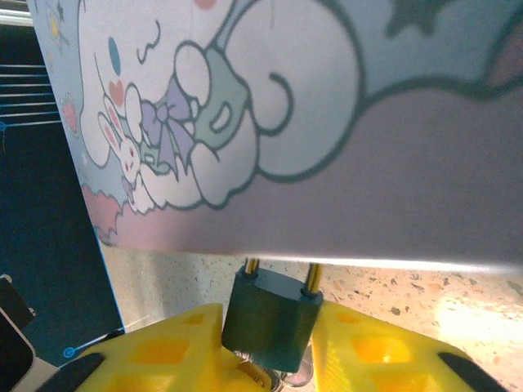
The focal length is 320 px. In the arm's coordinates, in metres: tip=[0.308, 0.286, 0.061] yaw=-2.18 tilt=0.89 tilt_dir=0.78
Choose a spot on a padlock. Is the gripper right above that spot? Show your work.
Padlock: pixel (273, 310)
Where the gripper would land: (267, 318)
Gap right in the picture ≈ 0.010 m
Gap up in the picture ≈ 0.012 m
Picture right, in the arm's axes = (cos(yaw), sin(yaw)) = (cos(-2.18), sin(-2.18)) = (-0.572, -0.820)
Picture up, in the arm's axes = (-sin(yaw), cos(yaw)) = (0.820, -0.572)
Move = gap right × picture right + gap up × picture up = 0.010 × (-0.572, -0.820) + 0.012 × (0.820, -0.572) = (0.004, -0.015) m
Goal = tip + move = (0.308, 0.286) + (0.004, -0.015) = (0.312, 0.271) m
Distance to move = √(0.004² + (-0.015)²) = 0.016 m
Lined up (within 0.02 m)? 0.016 < 0.02, so yes
